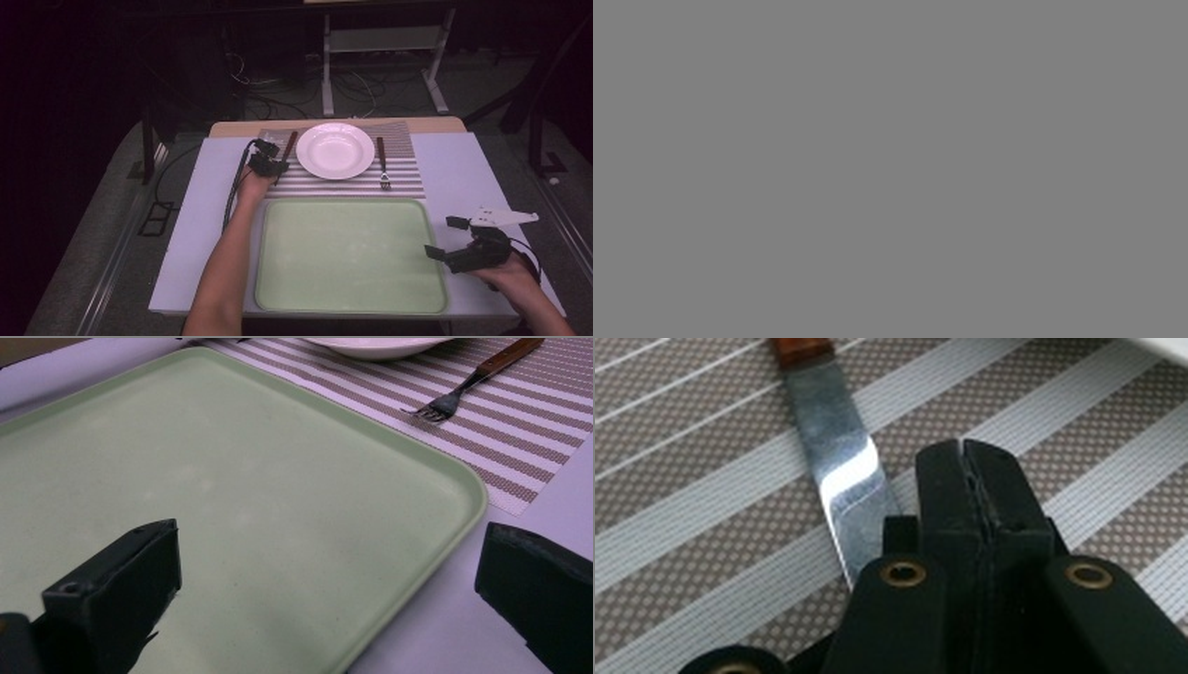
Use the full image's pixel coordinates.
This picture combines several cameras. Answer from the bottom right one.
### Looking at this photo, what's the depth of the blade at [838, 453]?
12 centimeters

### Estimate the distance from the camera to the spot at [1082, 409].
12 centimeters

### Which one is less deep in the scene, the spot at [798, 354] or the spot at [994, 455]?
the spot at [994, 455]

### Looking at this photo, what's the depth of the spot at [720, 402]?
12 centimeters

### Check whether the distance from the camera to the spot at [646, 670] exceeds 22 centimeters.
no

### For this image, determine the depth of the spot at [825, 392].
12 centimeters

